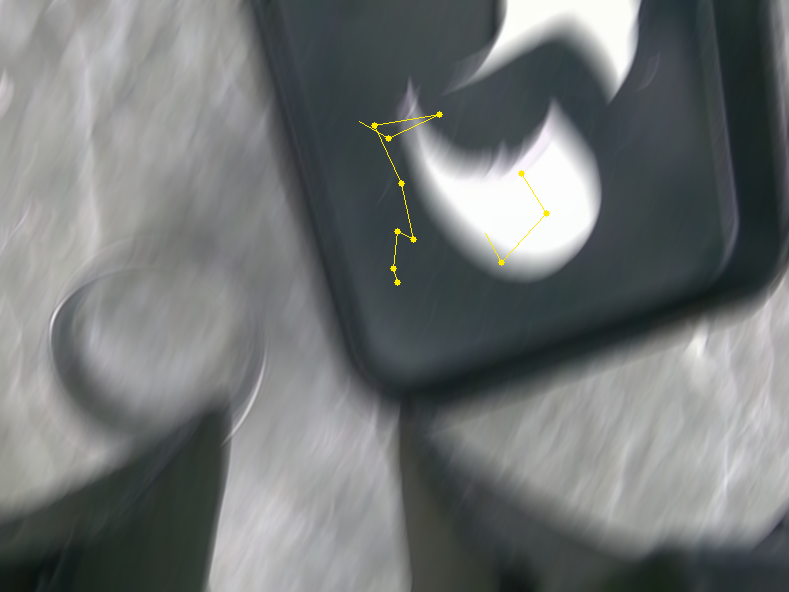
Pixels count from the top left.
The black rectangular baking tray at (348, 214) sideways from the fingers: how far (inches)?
Right: 0.4 inches.
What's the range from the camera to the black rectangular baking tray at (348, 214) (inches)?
10.9 inches.
